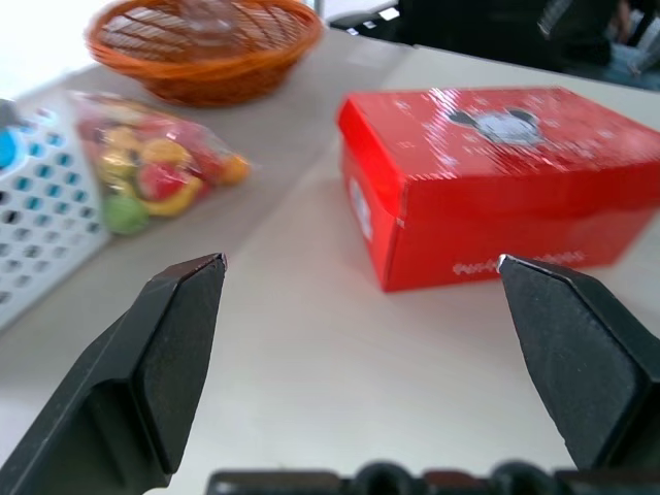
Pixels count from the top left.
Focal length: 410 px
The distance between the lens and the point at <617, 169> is 0.228 meters.
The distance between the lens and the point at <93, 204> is 0.271 meters.
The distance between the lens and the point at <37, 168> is 0.226 meters.
